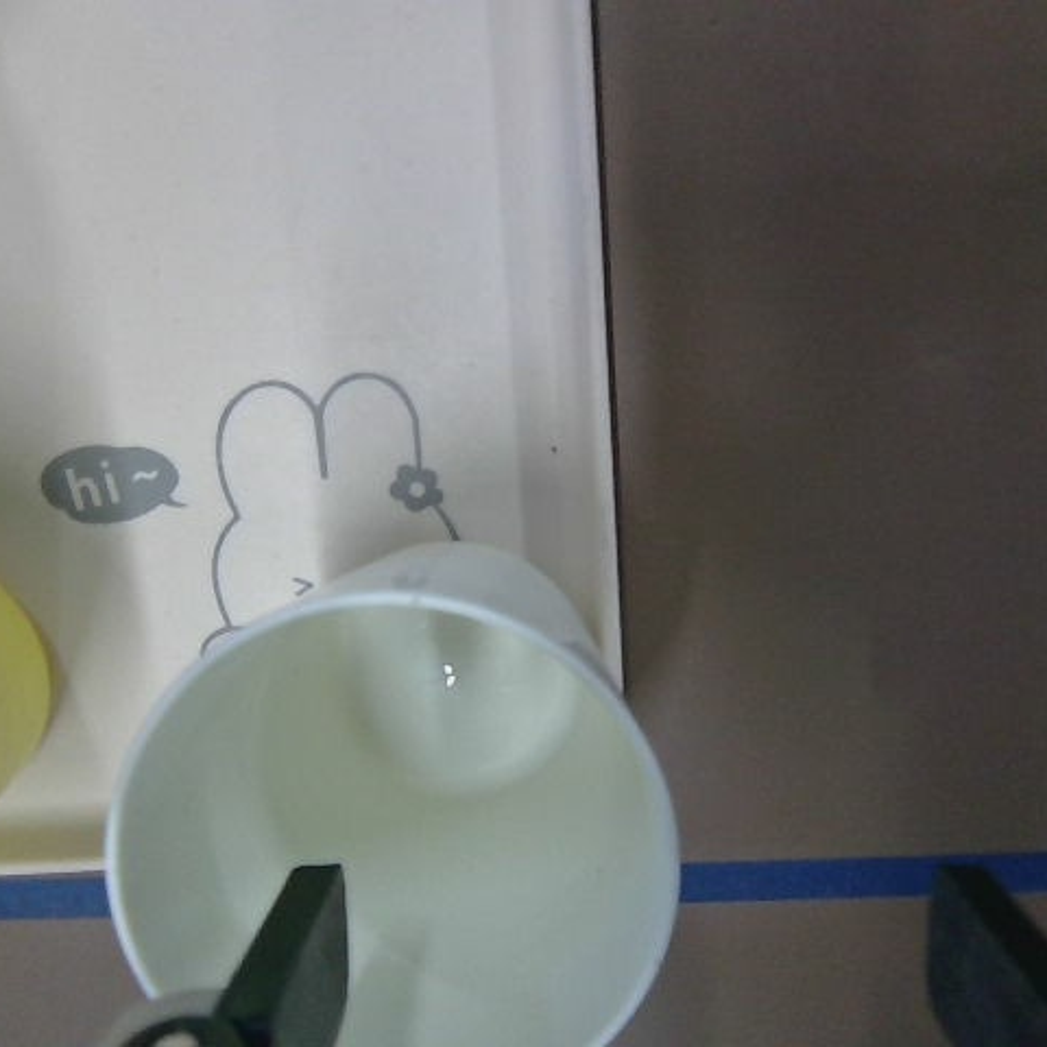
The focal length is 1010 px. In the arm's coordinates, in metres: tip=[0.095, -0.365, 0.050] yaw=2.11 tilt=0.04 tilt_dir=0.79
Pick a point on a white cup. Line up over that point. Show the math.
White cup: pixel (422, 729)
Going straight down, the gripper lands at: (649, 890)
Error right in the image ≈ -0.044 m
Error up in the image ≈ 0.006 m
Image right, in the arm's axes = (cos(yaw), sin(yaw)) = (cos(2.11), sin(2.11)) = (-0.513, 0.858)
Image up, in the arm's axes = (-sin(yaw), cos(yaw)) = (-0.858, -0.513)
Move = error right × image right + error up × image up = -0.044 × (-0.513, 0.858) + 0.006 × (-0.858, -0.513) = (0.017, -0.041) m
Target = tip + move = (0.095, -0.365) + (0.017, -0.041) = (0.112, -0.406) m
Distance to move = √(0.017² + (-0.041)²) = 0.044 m
Lined up already (within 0.02 m)? 0.044 ≥ 0.02, so no
